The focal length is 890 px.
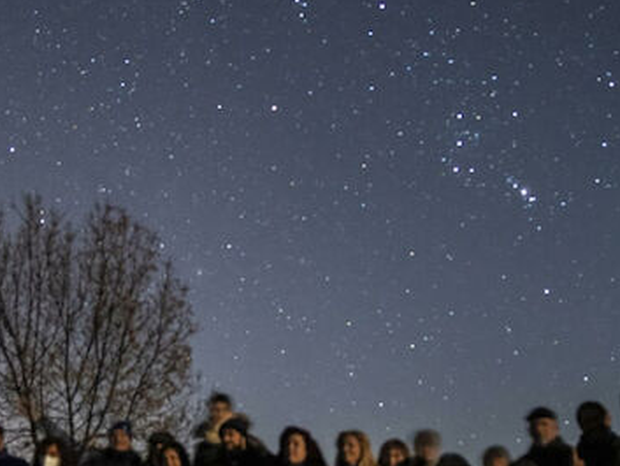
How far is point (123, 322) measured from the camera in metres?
17.1

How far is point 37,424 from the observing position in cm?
1592

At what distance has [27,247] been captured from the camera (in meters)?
17.3

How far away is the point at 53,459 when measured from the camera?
7365 mm

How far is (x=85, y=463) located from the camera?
7.64m

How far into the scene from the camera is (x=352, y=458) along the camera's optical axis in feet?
22.6

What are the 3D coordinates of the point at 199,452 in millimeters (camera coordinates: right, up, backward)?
(-953, -1890, -7537)

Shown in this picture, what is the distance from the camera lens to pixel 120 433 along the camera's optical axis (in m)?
7.63

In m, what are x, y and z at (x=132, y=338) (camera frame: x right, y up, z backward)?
(-3.46, -2.06, -17.10)

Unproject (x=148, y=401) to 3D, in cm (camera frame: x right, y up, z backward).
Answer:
(-316, -329, -1709)

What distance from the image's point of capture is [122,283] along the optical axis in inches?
681

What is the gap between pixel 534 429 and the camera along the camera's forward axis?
6888 mm
